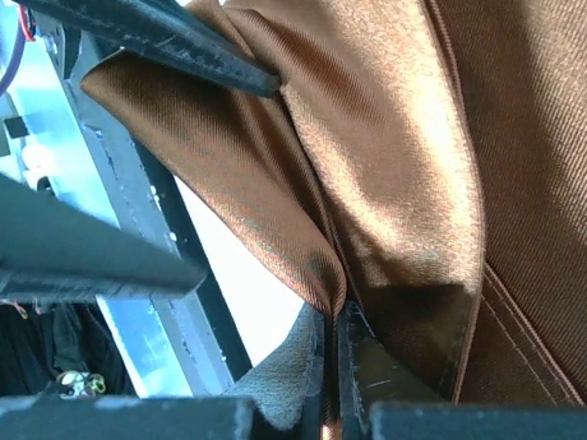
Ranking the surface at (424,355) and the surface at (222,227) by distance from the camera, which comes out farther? surface at (222,227)
